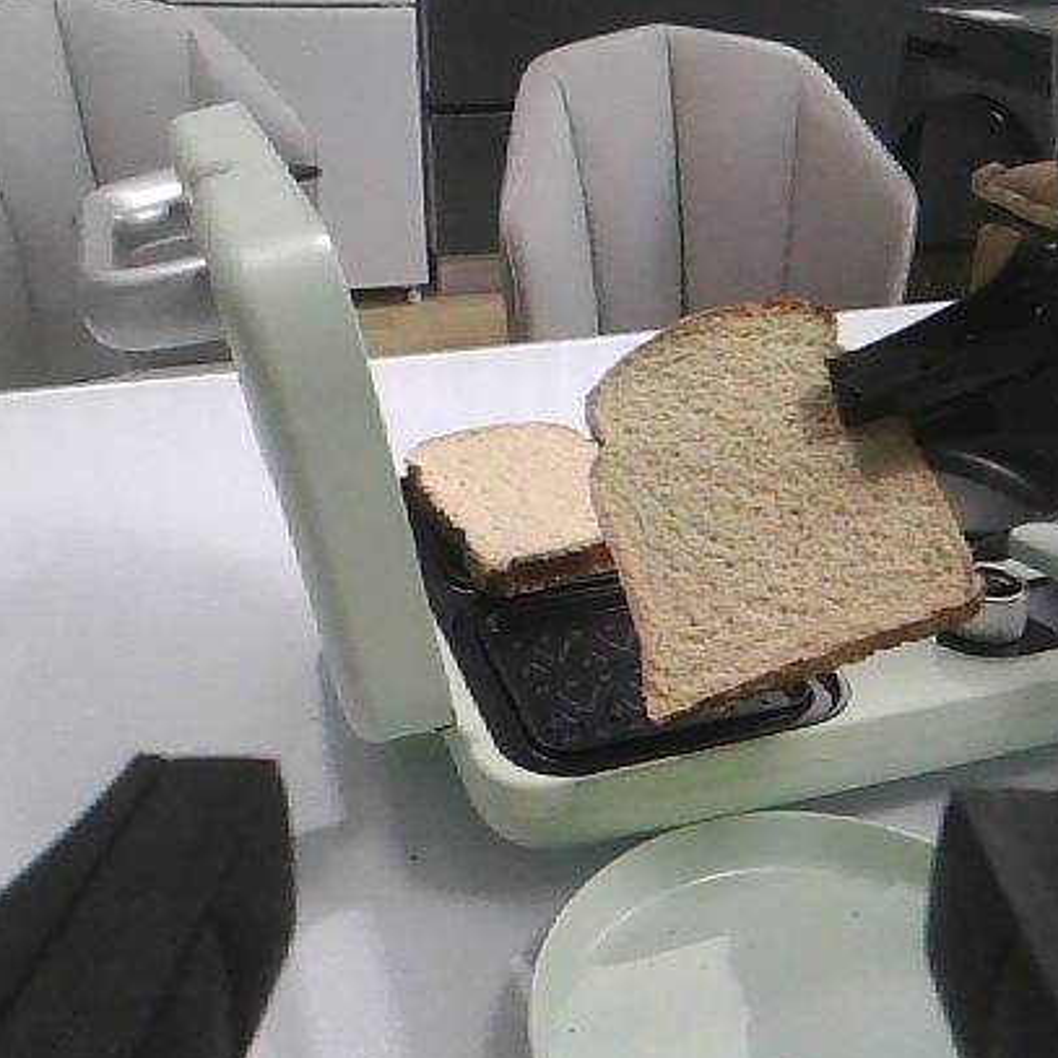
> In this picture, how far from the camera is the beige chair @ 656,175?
144.1 cm
